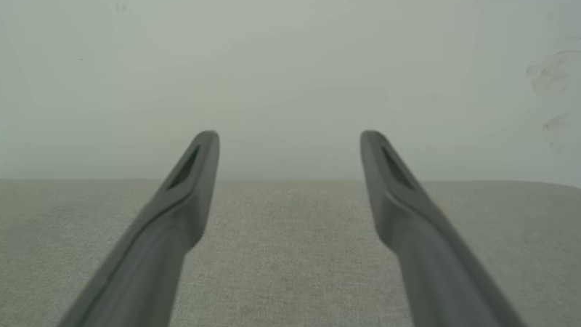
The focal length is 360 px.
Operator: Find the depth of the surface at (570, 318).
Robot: 0.283 m
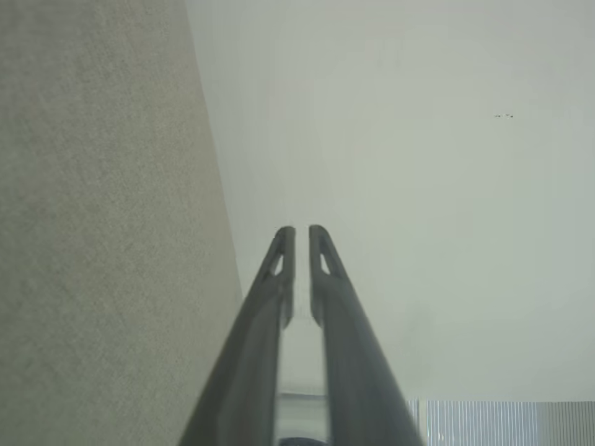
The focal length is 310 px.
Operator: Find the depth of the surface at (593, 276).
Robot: 0.648 m
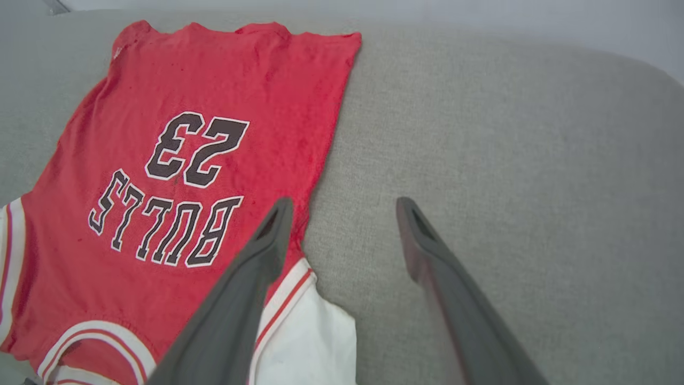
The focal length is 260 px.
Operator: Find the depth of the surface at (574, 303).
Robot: 0.191 m
